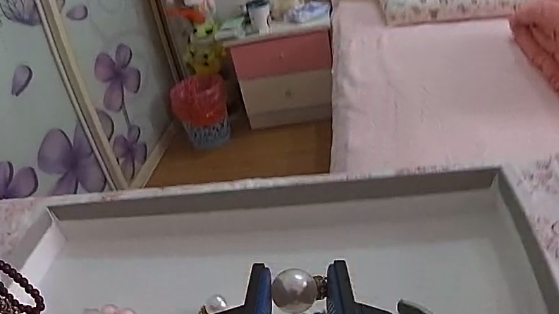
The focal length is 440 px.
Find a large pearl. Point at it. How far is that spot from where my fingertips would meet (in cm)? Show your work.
Where the fingertips would meet: at (303, 287), depth ≈ 12.9 cm
Large pearl: at (294, 291), depth ≈ 12.1 cm
Forward = object depth − fingertip depth = 12.1 − 12.9 = -0.8 cm
Right of the fingertips ≈ -0.3 cm
Down from the fingertips ≈ -0.1 cm
Straight-line distance = √(forward² + right² + down²) = √((-0.8)² + (-0.3)² + (-0.1)²) = 0.9 cm
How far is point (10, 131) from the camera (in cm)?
111.1
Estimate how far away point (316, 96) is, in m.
1.911
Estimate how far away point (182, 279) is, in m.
0.258
